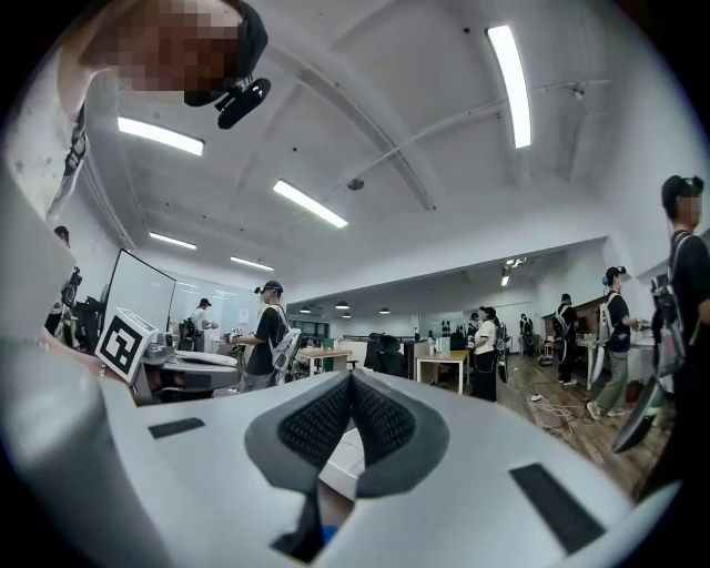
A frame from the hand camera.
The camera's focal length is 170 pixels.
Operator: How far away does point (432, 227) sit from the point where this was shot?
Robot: Point (432, 227) sits about 2.71 m away.
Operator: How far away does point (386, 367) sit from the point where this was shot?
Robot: Point (386, 367) sits about 1.50 m away.
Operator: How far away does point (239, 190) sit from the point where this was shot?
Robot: Point (239, 190) sits about 2.57 m away.
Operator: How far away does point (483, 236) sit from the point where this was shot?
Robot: Point (483, 236) sits about 2.12 m away.
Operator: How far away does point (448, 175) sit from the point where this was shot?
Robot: Point (448, 175) sits about 2.12 m away.
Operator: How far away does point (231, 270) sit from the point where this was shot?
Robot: Point (231, 270) sits about 4.42 m away.
